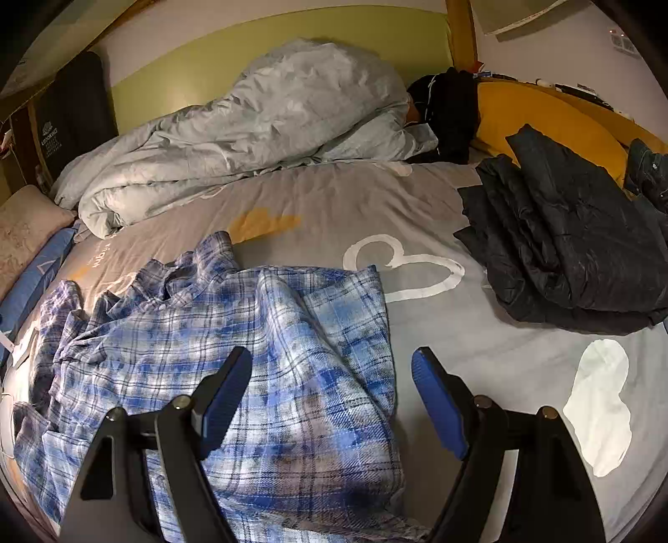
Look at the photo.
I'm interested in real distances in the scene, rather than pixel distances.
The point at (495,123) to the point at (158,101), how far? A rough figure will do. ~117 cm
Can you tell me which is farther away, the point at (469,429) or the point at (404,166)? The point at (404,166) sits farther back.
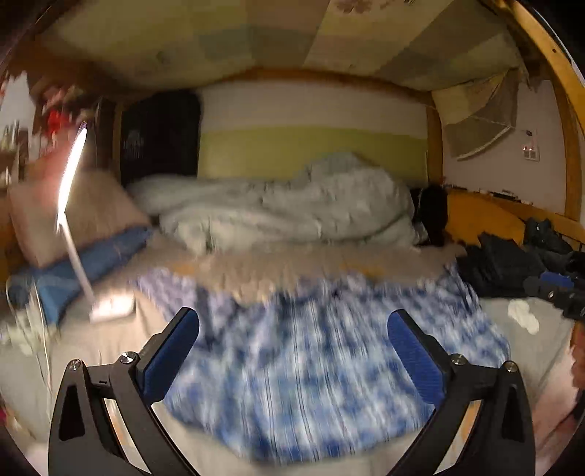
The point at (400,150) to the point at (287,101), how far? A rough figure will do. ~75 cm
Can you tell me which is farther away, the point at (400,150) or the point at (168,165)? The point at (400,150) sits farther back.
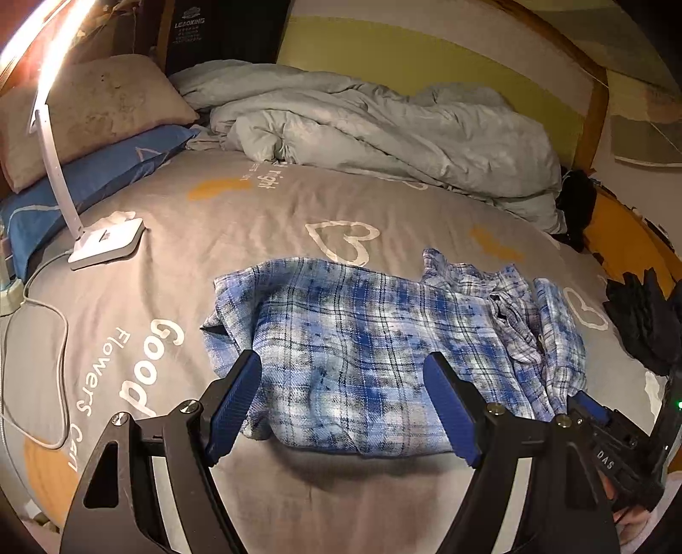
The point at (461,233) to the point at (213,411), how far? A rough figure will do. ~52 cm
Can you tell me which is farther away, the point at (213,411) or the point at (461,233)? The point at (461,233) sits farther back.
